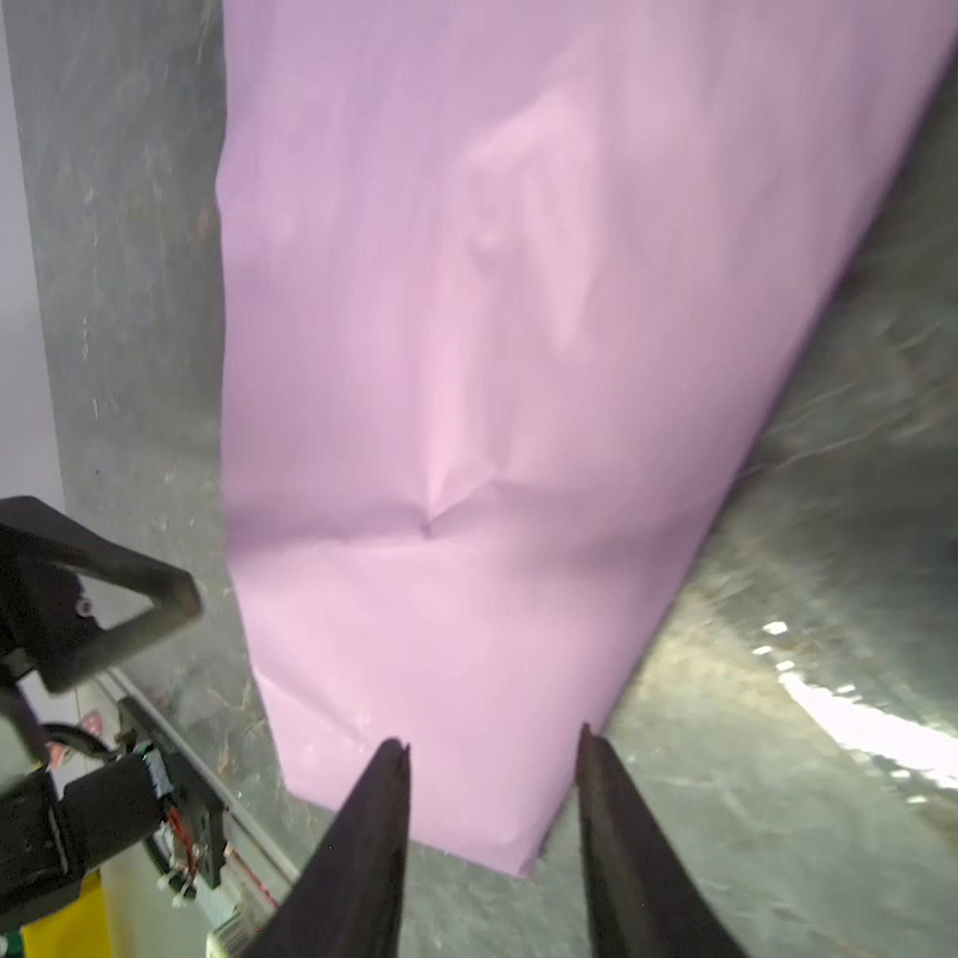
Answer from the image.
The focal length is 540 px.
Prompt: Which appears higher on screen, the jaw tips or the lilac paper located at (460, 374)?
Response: the lilac paper located at (460, 374)

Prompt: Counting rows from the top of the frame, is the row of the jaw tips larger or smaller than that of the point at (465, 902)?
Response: smaller

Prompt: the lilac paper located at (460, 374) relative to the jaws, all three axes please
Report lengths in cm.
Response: left: 0.6, up: 4.4, forward: 7.2

